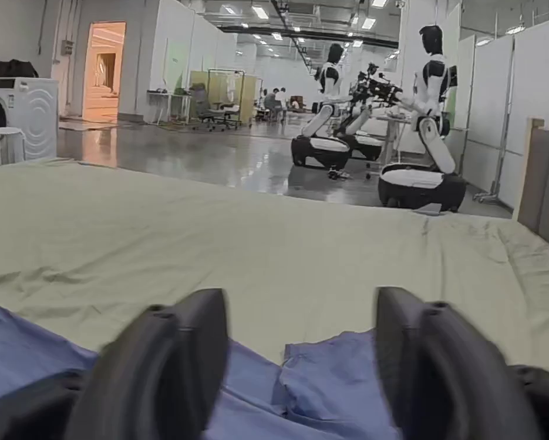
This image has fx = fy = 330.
the surface at column 539, row 98 → the surface at column 368, row 55 length	646 cm.
depth at the surface at column 256, row 199	107 cm.
the surface at column 256, row 199 to the surface at column 175, row 95 straight line	725 cm.
the surface at column 66, row 259 distance from viewpoint	55 cm.
closest between the surface at column 239, row 395 and the surface at column 53, row 135	The surface at column 239, row 395.
